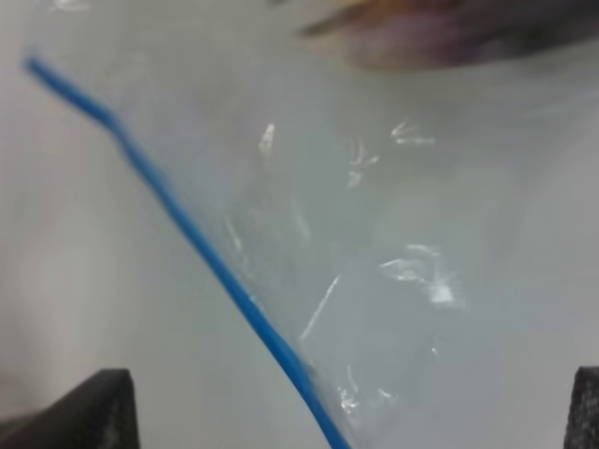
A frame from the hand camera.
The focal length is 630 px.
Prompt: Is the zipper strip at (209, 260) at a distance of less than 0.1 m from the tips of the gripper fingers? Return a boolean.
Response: false

